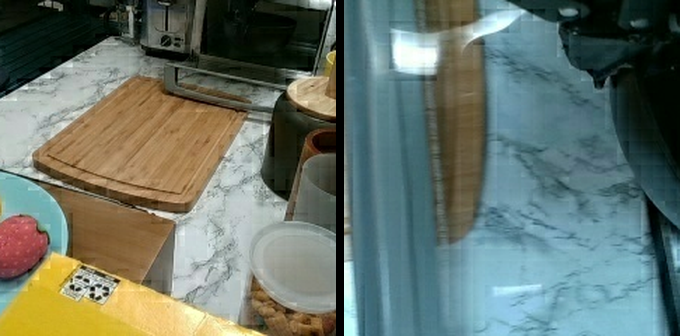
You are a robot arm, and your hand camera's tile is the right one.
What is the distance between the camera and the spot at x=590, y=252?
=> ~12 inches.
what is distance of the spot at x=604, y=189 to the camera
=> ~12 inches.
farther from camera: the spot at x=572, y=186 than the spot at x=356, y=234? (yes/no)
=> Yes.
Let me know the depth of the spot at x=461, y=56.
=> ~11 inches.
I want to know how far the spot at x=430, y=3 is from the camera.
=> ~12 inches.
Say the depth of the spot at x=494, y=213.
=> ~12 inches.
